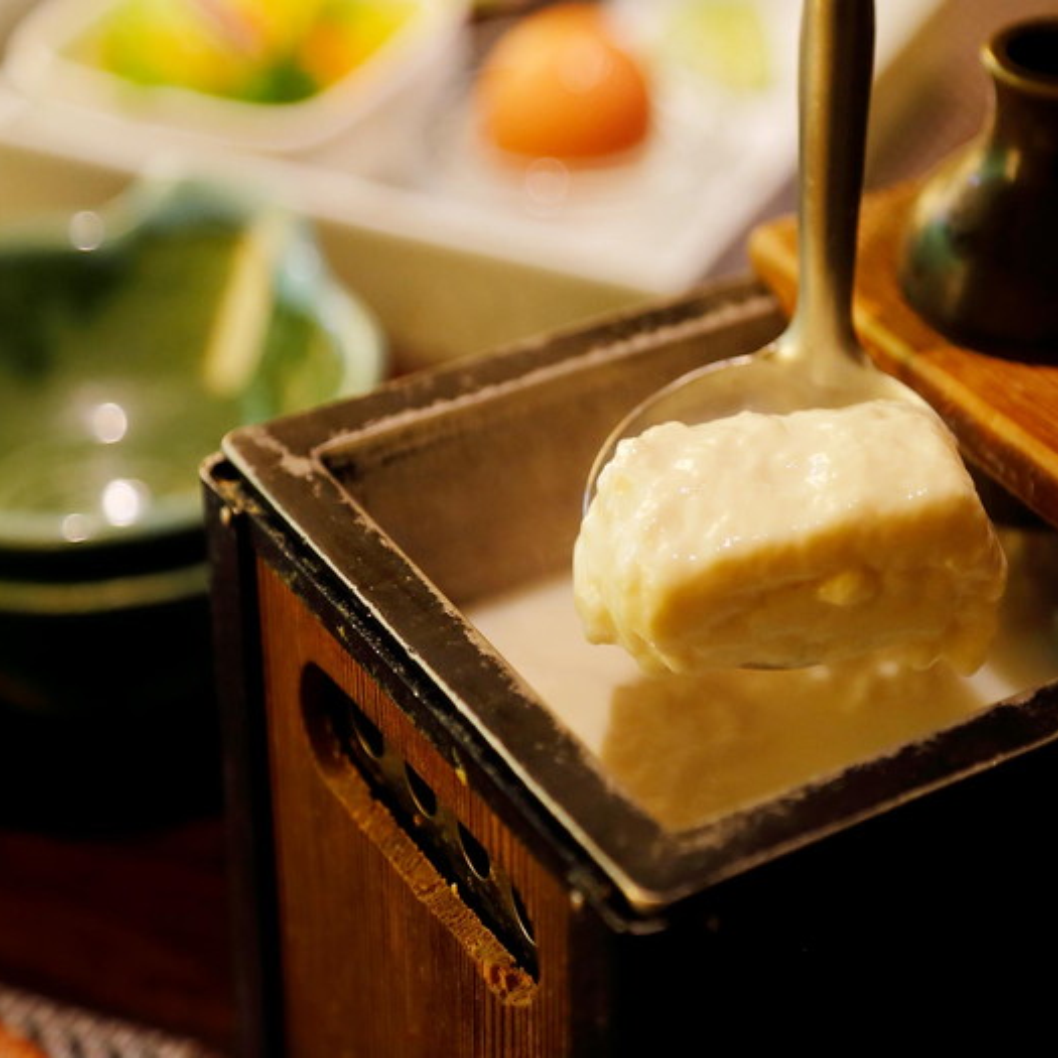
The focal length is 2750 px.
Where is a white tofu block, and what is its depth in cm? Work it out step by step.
Location: (790, 543)
Edges: (577, 547), (996, 539)
Span in the image = sqrt((996 - 577)^2 + (547 - 539)^2) = 419 px
True span ≈ 7.0 cm
Depth = focal length * true span / span in the image = 2750 * 7.0 / 419 = 45.9 cm
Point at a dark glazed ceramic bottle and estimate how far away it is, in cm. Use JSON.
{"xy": [1048, 206], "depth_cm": 51.2}
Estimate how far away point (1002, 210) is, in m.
0.515
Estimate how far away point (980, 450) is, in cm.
51.0
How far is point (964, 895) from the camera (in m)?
0.456
